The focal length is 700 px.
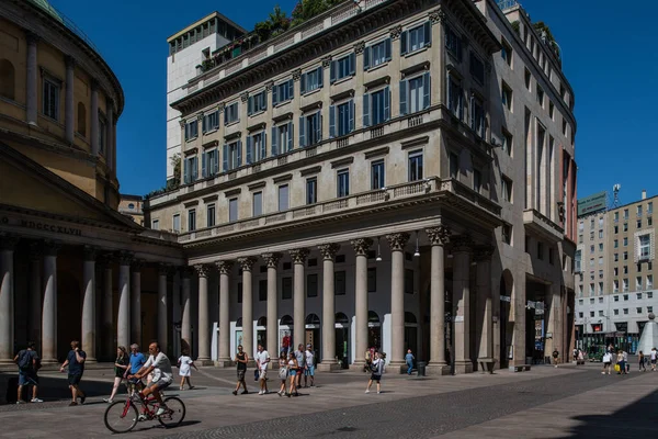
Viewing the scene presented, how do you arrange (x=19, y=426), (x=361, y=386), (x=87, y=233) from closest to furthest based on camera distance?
(x=19, y=426)
(x=361, y=386)
(x=87, y=233)

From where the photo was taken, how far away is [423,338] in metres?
47.6

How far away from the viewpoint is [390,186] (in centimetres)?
4247

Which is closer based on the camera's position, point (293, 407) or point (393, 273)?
point (293, 407)

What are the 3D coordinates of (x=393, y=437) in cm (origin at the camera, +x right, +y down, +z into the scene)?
(147, 498, 1595)

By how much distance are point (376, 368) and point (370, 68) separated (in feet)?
79.9

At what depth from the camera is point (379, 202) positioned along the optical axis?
42156 millimetres

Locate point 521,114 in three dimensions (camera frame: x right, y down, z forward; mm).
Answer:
(15522, -8446, 56250)

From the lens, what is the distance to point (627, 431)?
16672 millimetres

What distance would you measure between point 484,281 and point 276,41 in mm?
23501

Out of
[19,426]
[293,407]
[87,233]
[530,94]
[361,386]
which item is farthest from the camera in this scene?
[530,94]

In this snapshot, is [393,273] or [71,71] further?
[71,71]

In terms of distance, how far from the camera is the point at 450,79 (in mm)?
43094

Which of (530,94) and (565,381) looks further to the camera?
(530,94)

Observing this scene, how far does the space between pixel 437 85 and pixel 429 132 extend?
288 centimetres

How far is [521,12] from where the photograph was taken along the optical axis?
190 feet

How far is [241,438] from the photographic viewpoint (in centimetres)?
1587

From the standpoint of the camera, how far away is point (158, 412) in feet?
55.7

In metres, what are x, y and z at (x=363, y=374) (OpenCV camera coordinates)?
(2.02, 9.07, 40.75)

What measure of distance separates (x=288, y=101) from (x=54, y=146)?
1687cm

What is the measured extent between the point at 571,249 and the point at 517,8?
25816mm

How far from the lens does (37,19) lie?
160ft

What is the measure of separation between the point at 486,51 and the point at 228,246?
2387cm
